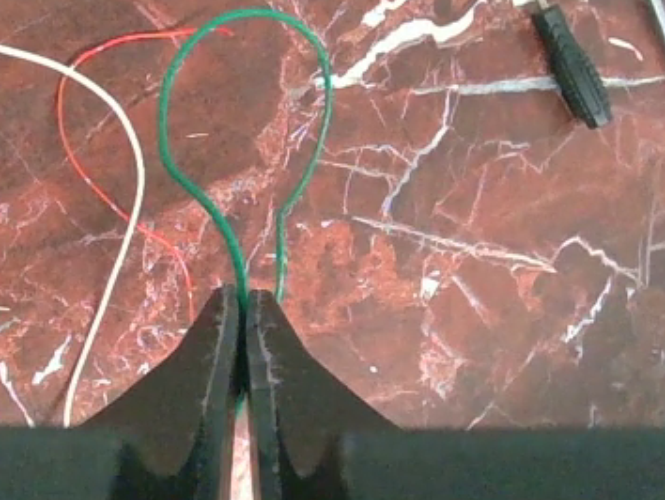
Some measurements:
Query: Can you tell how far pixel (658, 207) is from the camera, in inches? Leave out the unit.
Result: 18.8
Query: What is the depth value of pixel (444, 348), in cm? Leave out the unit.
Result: 37.8
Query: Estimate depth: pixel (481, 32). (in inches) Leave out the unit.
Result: 15.8
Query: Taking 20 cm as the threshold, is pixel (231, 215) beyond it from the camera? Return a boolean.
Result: true
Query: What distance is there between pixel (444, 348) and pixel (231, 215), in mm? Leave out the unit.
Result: 133
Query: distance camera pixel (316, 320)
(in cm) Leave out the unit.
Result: 33.6
